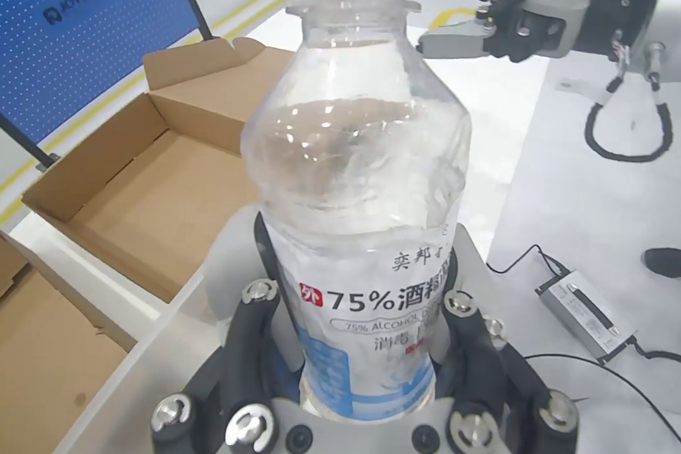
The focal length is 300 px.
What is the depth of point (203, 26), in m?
2.312
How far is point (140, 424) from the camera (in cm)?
21.9
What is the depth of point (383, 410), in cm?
11.4
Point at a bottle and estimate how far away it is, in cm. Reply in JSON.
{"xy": [355, 151], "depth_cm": 7.0}
